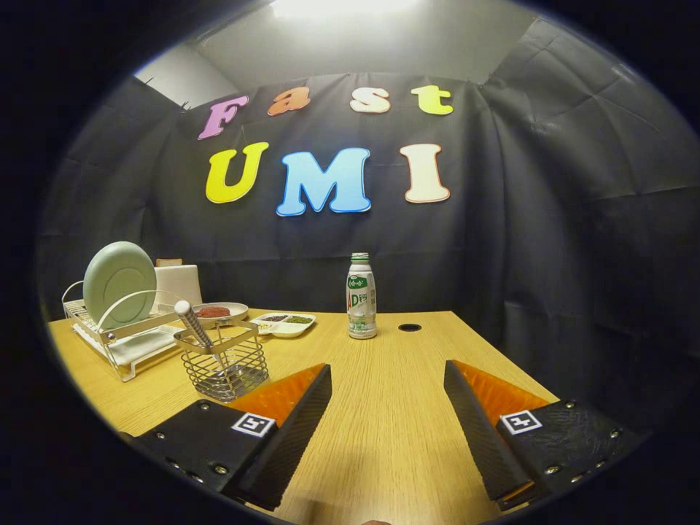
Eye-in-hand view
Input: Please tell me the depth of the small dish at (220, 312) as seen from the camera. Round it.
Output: around 25 inches
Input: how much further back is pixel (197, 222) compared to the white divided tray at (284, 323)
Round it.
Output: around 12 inches
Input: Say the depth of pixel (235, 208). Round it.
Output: around 34 inches
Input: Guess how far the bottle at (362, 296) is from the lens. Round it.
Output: around 19 inches
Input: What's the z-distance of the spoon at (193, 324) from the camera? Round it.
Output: around 7 inches
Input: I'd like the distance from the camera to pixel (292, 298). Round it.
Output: around 32 inches
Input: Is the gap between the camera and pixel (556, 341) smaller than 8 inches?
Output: no
